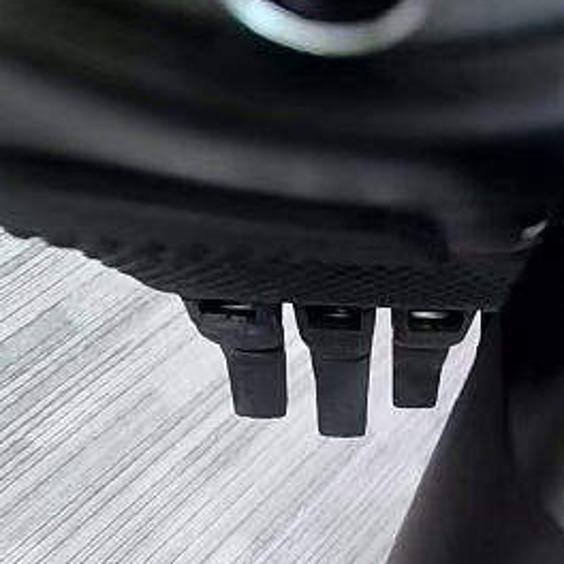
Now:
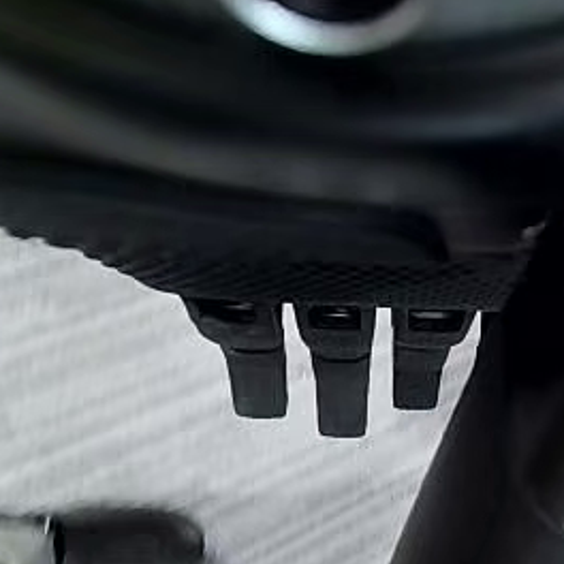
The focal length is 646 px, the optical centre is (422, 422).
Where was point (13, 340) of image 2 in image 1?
out of view
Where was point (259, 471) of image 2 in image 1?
out of view
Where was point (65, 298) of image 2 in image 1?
[44, 527]
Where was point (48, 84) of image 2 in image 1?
on the gripper
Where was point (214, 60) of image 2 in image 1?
on the gripper
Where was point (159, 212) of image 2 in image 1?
on the gripper
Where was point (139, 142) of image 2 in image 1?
on the gripper
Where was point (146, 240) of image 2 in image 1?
on the gripper
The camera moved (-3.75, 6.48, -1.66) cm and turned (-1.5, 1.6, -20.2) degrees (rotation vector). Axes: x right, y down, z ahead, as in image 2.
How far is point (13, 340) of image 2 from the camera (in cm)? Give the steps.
Match in image 1: out of view, so can't triangulate
Depth by eye: about 55.0 cm
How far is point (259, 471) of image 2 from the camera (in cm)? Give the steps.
Match in image 1: out of view, so can't triangulate
Depth by eye: about 64.3 cm
